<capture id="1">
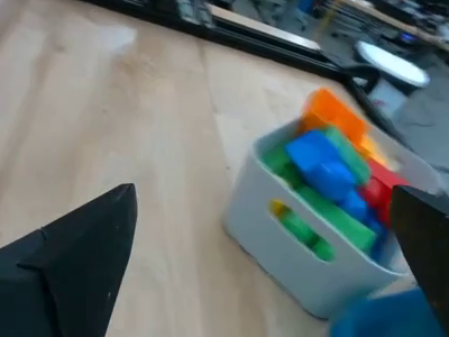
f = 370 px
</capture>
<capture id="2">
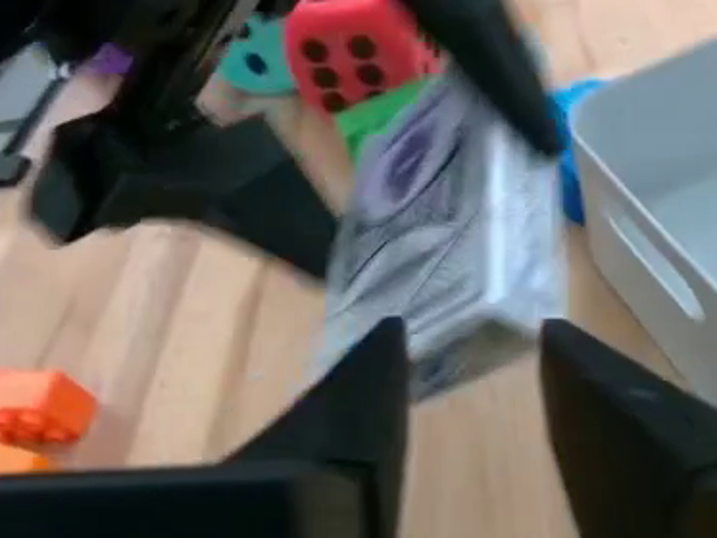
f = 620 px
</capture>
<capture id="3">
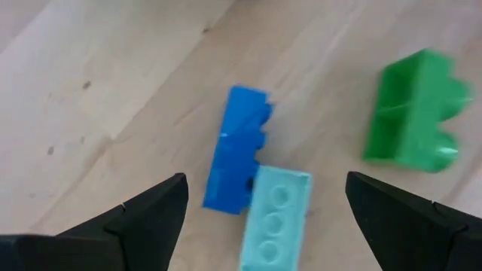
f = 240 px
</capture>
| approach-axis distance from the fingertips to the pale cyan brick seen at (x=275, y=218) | 22 millimetres |
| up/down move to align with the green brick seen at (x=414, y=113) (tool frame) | up 24 millimetres |
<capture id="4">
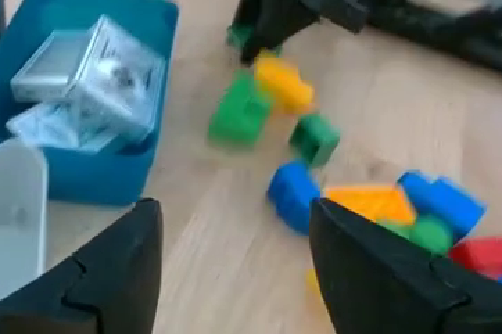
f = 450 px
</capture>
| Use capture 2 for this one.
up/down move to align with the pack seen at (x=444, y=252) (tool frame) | up 9 millimetres |
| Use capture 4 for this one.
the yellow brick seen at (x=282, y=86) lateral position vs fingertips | right 70 millimetres |
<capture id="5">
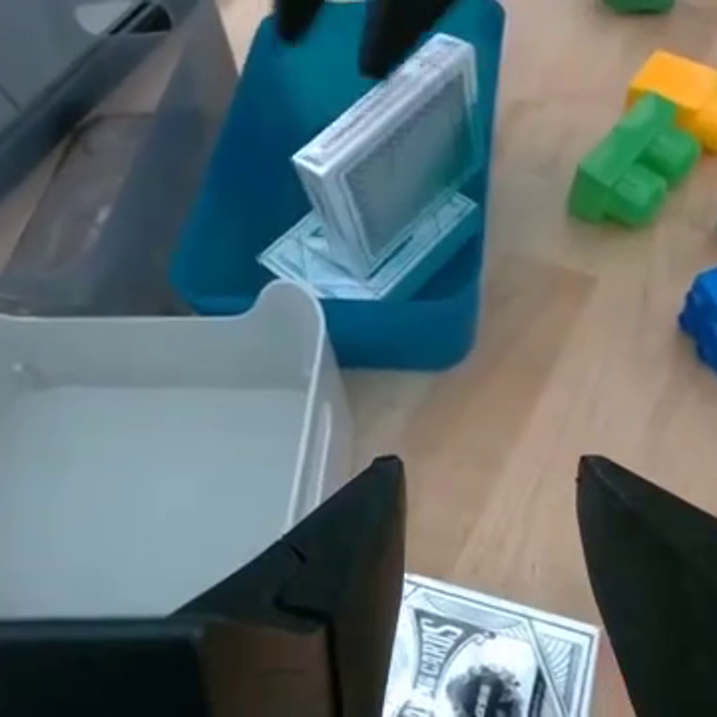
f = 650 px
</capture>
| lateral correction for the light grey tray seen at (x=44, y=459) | left 189 millimetres |
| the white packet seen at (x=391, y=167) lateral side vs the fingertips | left |
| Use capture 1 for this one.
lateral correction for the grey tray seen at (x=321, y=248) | right 51 millimetres |
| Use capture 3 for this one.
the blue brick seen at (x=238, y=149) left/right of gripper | left |
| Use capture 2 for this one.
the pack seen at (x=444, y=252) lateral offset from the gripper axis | left 6 millimetres |
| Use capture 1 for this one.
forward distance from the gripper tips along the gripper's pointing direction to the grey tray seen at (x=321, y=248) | 116 millimetres |
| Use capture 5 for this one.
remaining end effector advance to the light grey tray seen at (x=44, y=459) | 169 millimetres |
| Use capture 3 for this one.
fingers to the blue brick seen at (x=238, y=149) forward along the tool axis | 19 millimetres |
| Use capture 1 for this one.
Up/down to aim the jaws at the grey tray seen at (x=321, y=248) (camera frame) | down |
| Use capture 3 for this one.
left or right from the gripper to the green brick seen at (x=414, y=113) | right |
